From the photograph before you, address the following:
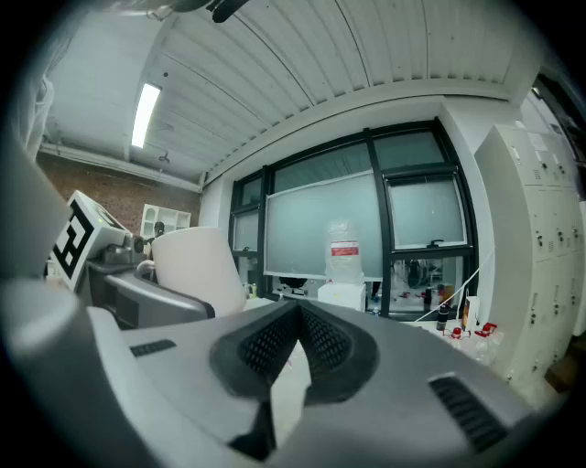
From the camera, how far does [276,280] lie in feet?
6.69

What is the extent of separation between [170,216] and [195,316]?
3.47m

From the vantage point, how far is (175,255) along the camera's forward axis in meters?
0.09

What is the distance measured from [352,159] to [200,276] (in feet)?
6.38

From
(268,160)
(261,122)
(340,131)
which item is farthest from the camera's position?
(268,160)

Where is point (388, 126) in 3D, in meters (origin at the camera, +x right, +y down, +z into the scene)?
(1.114, -1.299, 1.228)

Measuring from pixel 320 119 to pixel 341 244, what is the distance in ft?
5.01

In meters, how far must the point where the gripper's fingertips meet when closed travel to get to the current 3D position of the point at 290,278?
1.89

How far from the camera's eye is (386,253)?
45.93 inches

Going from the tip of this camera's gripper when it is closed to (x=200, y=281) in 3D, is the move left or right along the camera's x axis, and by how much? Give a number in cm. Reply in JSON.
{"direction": "left", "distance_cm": 6.9}

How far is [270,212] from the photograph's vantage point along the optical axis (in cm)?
212.6

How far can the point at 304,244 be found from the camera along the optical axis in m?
1.74

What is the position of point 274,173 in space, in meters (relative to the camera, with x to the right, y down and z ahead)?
(-0.379, -1.059, 2.268)

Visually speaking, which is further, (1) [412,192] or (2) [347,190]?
(2) [347,190]

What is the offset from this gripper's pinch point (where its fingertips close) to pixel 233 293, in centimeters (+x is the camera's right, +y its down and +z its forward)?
(-4.8, -0.1, 0.2)

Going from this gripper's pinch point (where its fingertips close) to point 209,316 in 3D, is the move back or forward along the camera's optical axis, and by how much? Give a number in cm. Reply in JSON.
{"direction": "back", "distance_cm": 3.1}

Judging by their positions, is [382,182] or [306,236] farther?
[306,236]

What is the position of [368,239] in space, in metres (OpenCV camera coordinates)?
(0.751, 0.061, 1.340)

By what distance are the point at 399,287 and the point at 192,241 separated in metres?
1.75

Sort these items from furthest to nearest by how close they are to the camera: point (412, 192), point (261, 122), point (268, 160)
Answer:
point (268, 160), point (261, 122), point (412, 192)

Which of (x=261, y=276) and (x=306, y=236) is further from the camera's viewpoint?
(x=261, y=276)

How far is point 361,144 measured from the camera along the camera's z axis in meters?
1.51

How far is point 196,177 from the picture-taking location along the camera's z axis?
2835 millimetres

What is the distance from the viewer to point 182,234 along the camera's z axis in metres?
0.10

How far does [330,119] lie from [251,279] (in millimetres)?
2521

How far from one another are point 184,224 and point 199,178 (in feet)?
3.90

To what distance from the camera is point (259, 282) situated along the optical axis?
200.3cm
